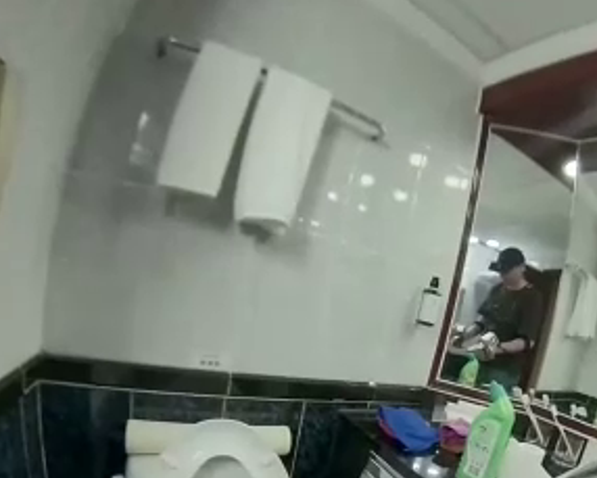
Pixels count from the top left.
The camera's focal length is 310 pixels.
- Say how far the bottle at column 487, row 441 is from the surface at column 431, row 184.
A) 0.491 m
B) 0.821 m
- B
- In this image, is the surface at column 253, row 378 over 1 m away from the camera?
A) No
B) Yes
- A
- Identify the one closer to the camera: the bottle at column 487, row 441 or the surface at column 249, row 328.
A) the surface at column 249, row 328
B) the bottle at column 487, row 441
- B
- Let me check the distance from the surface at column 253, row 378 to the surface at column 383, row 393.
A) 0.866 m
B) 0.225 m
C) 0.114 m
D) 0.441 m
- D
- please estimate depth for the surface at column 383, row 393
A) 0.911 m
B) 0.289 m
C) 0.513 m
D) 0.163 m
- A
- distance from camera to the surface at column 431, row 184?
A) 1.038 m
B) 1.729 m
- A
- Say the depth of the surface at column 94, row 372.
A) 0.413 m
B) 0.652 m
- B
